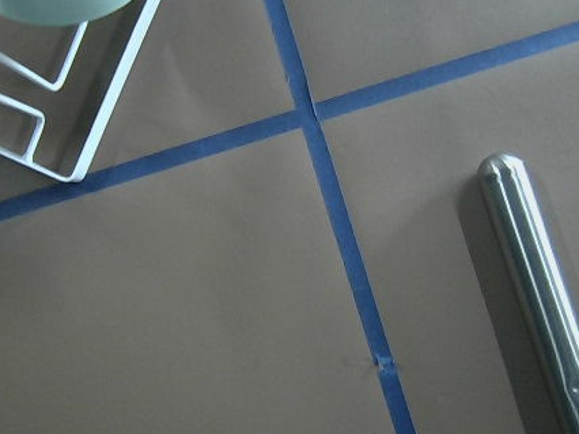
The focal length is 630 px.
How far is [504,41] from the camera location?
0.322 meters

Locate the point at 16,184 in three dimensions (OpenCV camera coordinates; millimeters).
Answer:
(-140, -17, 329)

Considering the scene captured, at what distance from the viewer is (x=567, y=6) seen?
0.321 meters

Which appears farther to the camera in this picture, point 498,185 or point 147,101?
point 147,101

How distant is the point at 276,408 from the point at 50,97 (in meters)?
0.198

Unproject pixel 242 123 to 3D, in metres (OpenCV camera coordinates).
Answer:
(-0.024, -0.048, 0.326)

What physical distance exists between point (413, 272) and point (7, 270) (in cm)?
20.9

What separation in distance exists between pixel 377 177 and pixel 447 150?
0.039 m

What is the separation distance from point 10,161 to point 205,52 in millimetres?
115

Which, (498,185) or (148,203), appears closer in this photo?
(498,185)

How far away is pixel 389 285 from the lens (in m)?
0.325

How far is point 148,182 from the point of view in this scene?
32.8 cm

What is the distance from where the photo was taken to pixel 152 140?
1.075 feet

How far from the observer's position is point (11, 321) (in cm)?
33.0

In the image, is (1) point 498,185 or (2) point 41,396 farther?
(2) point 41,396

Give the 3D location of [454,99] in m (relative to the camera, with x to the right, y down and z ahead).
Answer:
(0.085, -0.060, 0.323)

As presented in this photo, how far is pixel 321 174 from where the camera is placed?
0.326 m

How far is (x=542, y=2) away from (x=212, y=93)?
17.7 centimetres

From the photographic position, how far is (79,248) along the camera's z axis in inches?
12.95

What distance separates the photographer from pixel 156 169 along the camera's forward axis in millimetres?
328

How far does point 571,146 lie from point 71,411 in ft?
0.956
